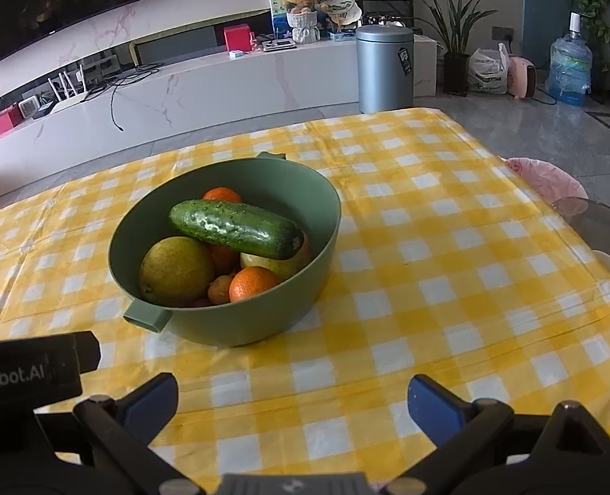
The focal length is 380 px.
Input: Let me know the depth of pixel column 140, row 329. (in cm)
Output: Around 32.1 centimetres.
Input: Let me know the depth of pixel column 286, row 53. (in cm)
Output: Around 155.8 centimetres.
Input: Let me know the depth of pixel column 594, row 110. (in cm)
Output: Around 174.5 centimetres.
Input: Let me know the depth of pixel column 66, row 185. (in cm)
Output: Around 58.3 centimetres.
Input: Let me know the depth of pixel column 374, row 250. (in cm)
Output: Around 36.9 centimetres.
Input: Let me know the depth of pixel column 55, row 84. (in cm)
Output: Around 155.5 centimetres.
